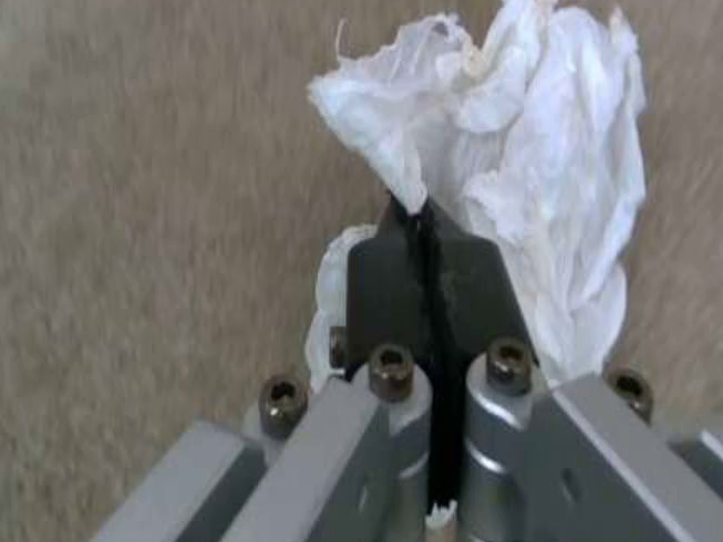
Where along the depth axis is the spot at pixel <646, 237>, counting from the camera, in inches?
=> Its depth is about 5.8 inches.
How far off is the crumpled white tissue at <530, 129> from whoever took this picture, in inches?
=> Somewhere near 5.6 inches.
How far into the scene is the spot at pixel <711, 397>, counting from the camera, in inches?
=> Close to 5.6 inches.
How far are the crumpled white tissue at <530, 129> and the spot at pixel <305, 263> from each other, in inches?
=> Close to 2.7 inches.
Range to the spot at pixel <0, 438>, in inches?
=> It's roughly 6.2 inches from the lens.
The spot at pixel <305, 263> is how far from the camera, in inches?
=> Roughly 6.1 inches from the viewpoint.
